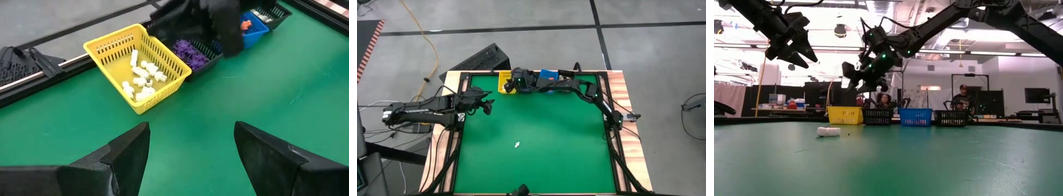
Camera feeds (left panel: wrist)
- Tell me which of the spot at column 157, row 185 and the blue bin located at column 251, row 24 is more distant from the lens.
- The blue bin located at column 251, row 24.
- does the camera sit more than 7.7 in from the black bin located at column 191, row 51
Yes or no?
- Yes.
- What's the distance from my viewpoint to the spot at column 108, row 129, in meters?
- 0.269 m.
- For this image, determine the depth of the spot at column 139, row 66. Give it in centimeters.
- 34.1 cm.
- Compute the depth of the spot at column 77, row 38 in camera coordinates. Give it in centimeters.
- 147.4 cm.
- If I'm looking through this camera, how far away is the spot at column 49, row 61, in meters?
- 0.290 m.
